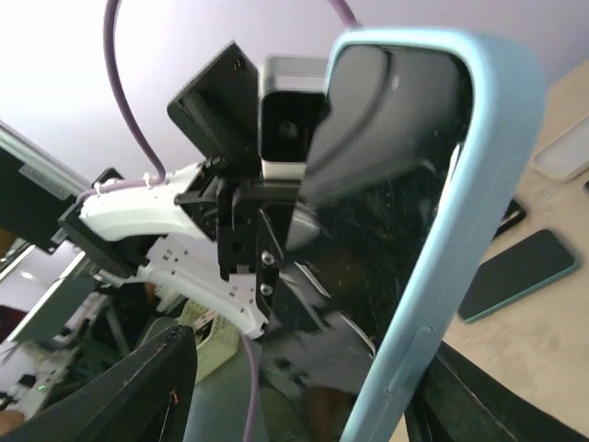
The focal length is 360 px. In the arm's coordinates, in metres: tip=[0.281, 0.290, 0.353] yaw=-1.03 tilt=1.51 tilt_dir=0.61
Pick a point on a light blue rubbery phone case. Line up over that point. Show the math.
Light blue rubbery phone case: at (506, 73)
Spot straight below the gripper: (311, 354)
Offset right in the picture ≈ 0.071 m
Offset up in the picture ≈ -0.009 m (measured in the arm's xy plane; from this camera angle, the point appears above the landing spot)
Picture right, in the arm's axes = (cos(yaw), sin(yaw)) = (cos(-1.03), sin(-1.03)) = (0.515, -0.857)
Picture up, in the arm's axes = (-sin(yaw), cos(yaw)) = (0.857, 0.515)
Move = offset right × picture right + offset up × picture up = 0.071 × (0.515, -0.857) + (-0.009) × (0.857, 0.515) = (0.029, -0.065) m
New position = tip + move = (0.281, 0.290) + (0.029, -0.065) = (0.310, 0.225) m
Length of the move = √(0.029² + (-0.065)²) = 0.071 m
Lined up already (within 0.02 m)? 0.071 ≥ 0.02, so no
